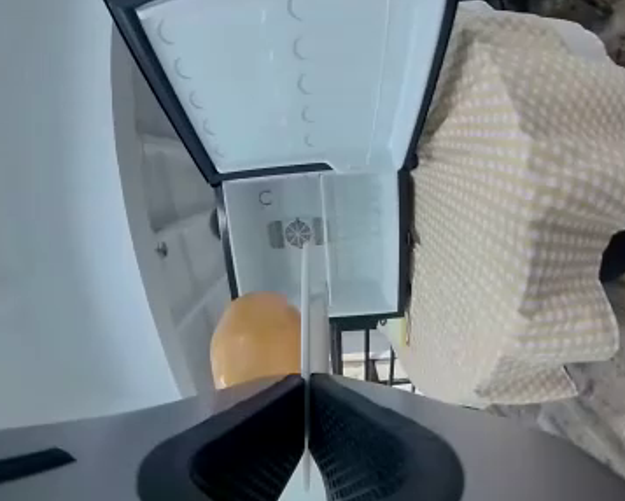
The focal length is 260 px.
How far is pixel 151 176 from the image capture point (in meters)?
2.798

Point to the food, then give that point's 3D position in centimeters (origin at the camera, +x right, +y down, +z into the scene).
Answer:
(256, 338), at (-3.0, 4.7, 13.6)

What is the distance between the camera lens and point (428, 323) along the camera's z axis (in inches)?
23.58

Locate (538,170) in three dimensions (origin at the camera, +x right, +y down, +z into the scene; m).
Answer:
(0.259, -0.090, 0.241)

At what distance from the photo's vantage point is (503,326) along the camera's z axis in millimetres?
312

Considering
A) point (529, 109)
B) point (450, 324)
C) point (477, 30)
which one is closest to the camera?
point (529, 109)

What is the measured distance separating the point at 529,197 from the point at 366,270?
0.673 m

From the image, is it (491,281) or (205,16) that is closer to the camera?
(205,16)

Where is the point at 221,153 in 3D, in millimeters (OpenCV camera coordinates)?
(-189, -201, 513)

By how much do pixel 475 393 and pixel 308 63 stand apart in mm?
598

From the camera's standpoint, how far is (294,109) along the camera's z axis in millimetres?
421

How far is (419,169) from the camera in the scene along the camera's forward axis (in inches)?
22.66

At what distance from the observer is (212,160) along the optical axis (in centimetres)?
52.9

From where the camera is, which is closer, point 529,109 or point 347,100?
point 529,109

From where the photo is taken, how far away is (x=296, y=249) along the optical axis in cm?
89.4

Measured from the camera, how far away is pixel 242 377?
13.2cm

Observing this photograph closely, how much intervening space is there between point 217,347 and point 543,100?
17.41 inches

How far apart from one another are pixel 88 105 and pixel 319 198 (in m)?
1.747
